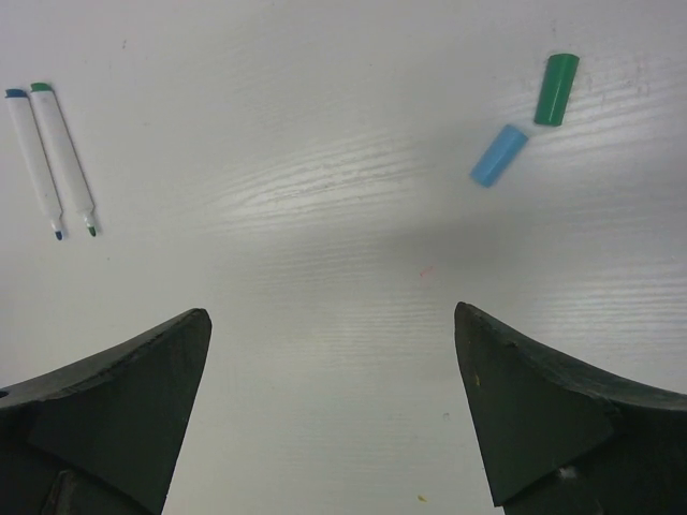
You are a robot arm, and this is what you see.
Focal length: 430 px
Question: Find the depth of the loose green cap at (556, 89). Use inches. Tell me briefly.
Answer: About 7.4 inches from the camera.

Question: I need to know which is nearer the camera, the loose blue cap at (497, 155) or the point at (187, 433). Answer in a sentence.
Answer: The nearer one is the loose blue cap at (497, 155).

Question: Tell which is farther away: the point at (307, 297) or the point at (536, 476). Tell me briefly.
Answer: Probably the point at (307, 297).

